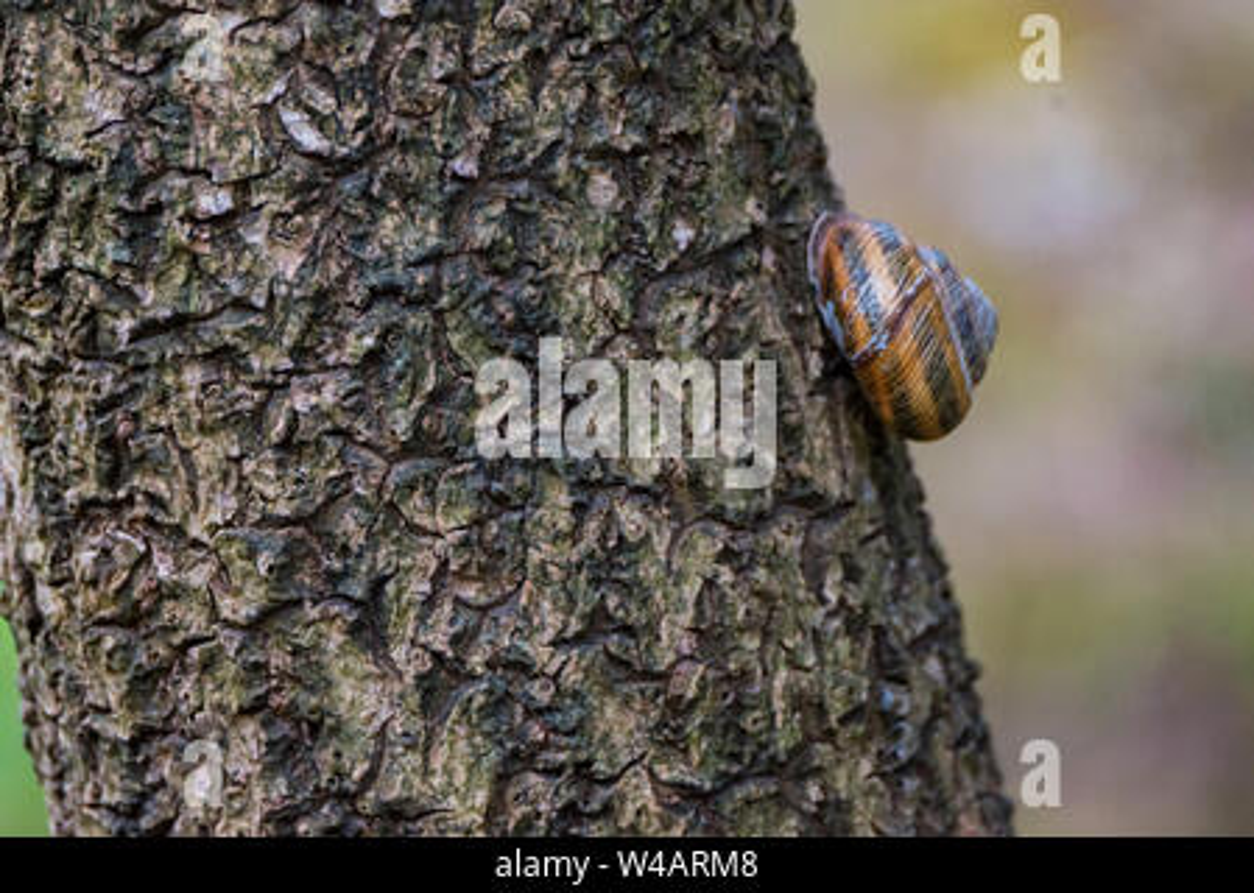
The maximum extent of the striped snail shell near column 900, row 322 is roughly 26 mm.
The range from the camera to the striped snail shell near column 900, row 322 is 226 mm.
